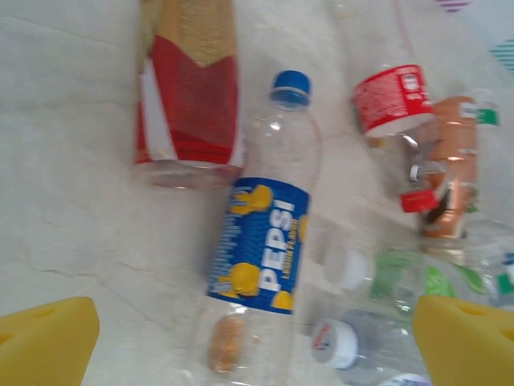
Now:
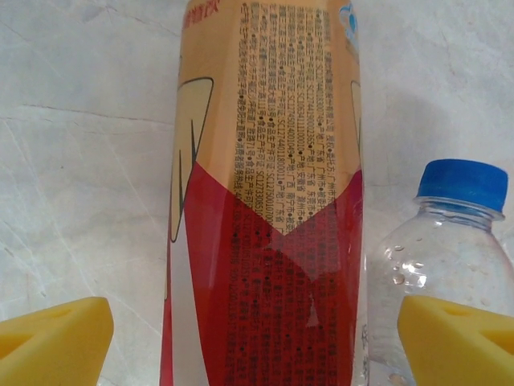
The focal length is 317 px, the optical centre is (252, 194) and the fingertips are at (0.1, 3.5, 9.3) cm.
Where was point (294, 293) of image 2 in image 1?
[208, 93]
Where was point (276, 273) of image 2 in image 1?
[199, 83]
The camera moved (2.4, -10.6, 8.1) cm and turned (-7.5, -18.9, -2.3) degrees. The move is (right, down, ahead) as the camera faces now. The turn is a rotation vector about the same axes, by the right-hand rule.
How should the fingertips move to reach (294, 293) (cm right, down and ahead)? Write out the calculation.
Match in image 1: (208, 93)
Lens distortion: small
With the camera's turn undone = (208, 93) rotated by (7.5, 18.9, 2.3) degrees = (319, 44)
Parallax in y = 44 - 293 = -249 px
Pixels from centre = 44 - 194 = -150 px
Depth = (focal length * move down - pixels from centre * move ahead) / parallax = (317 * (-10.6) - (-150) * 8.1) / (-249) = (-3360.2 - (-1215)) / (-249) = -2145.2 / (-249) = 8.6 cm
Right of the camera = (x - centre x) * depth / focal length = (294 - 252) * 8.6 / 317 = 1.1 cm
Down from the camera = (y - centre y) * depth / focal length = (293 - 194) * 8.6 / 317 = 2.7 cm
Offset = (right, down, depth) - fingertips = (1.1, 2.7, 8.6) - (0.1, 3.5, 9.3) = (1.0, -0.8, -0.7) cm
Between the fingers? maybe
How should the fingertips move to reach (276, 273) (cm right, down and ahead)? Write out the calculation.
Match in image 1: (199, 83)
Lens distortion: small
With the camera's turn undone = (199, 83) rotated by (7.5, 18.9, 2.3) degrees = (310, 33)
Parallax in y = 33 - 273 = -240 px
Pixels from centre = 33 - 194 = -161 px
Depth = (focal length * move down - pixels from centre * move ahead) / parallax = (317 * (-10.6) - (-161) * 8.1) / (-240) = (-3360.2 - (-1304.1)) / (-240) = -2056.1 / (-240) = 8.6 cm
Right of the camera = (x - centre x) * depth / focal length = (276 - 252) * 8.6 / 317 = 0.7 cm
Down from the camera = (y - centre y) * depth / focal length = (273 - 194) * 8.6 / 317 = 2.1 cm
Offset = (right, down, depth) - fingertips = (0.7, 2.1, 8.6) - (0.1, 3.5, 9.3) = (0.6, -1.4, -0.7) cm
Between the fingers? maybe
